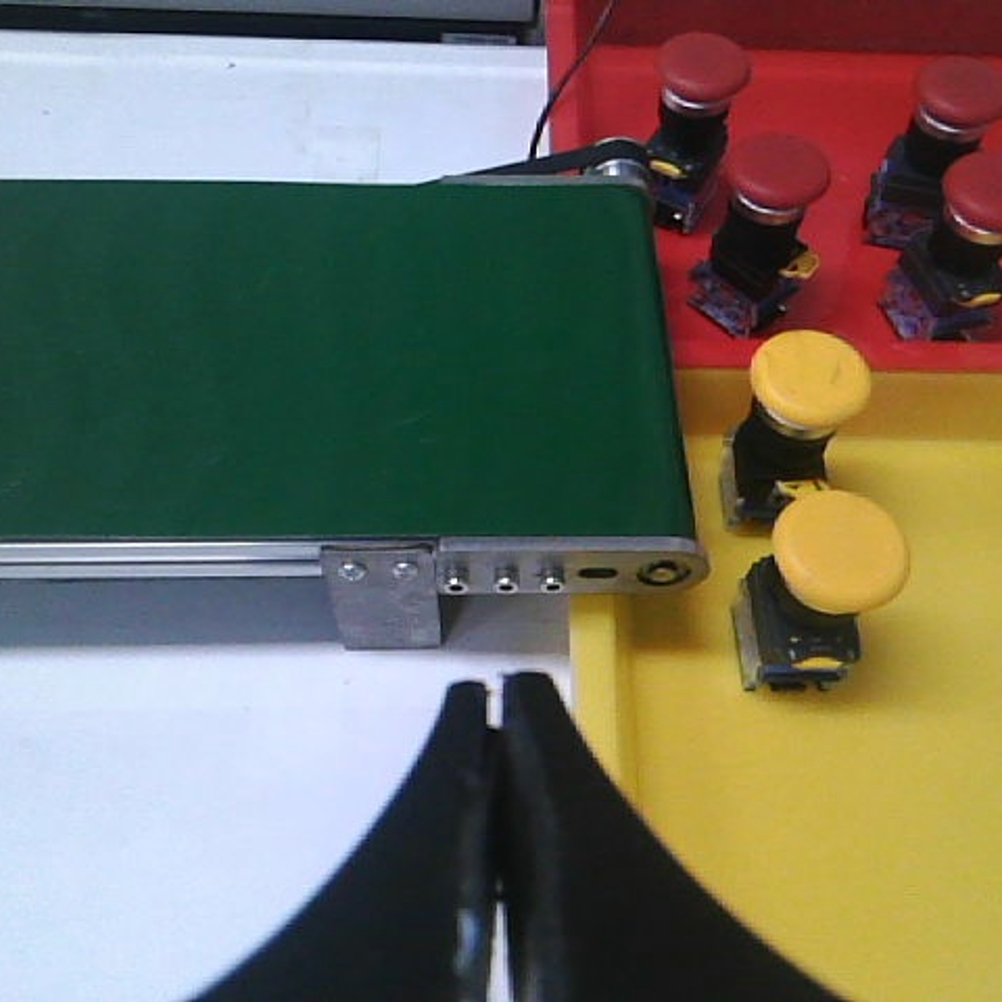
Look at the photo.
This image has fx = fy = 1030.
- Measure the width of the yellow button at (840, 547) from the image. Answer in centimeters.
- 3.6 cm
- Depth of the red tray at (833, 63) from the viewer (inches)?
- 20.9 in
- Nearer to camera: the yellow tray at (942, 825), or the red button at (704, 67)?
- the yellow tray
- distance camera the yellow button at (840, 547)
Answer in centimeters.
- 28.8 cm
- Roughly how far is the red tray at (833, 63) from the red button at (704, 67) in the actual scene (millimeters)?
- 163 mm
